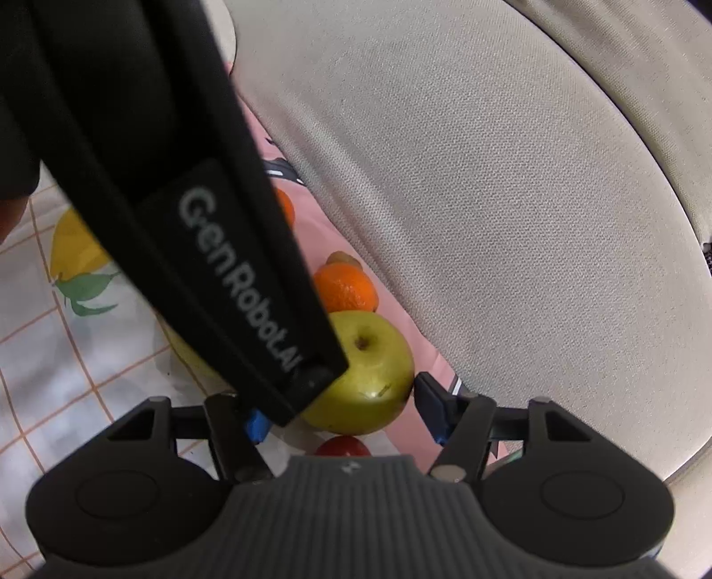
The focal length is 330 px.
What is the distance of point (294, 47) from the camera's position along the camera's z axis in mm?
282

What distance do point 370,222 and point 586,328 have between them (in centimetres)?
21.3

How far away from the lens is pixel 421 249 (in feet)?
0.917

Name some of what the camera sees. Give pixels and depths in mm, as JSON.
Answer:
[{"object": "apple", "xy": [369, 374], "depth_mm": 128}]

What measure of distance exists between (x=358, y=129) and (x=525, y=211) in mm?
161

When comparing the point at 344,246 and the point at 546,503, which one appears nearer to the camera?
the point at 546,503

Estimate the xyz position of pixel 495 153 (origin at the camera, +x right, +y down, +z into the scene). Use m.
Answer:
(0.116, -0.118, 0.237)

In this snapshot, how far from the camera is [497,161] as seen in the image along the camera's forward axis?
237 mm

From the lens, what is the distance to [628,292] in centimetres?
21.5

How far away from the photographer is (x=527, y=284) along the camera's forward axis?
249 millimetres

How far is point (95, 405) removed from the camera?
11.3 centimetres

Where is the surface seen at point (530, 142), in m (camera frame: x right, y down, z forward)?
(0.145, -0.128, 0.225)

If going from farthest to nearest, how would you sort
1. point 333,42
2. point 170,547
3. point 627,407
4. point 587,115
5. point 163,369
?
1. point 333,42
2. point 627,407
3. point 587,115
4. point 163,369
5. point 170,547

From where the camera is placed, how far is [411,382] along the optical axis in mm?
139

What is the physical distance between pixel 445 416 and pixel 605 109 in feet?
1.007

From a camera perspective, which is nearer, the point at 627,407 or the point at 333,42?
the point at 627,407

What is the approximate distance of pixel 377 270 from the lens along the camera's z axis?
29.6cm

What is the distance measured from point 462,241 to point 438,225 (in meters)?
0.024
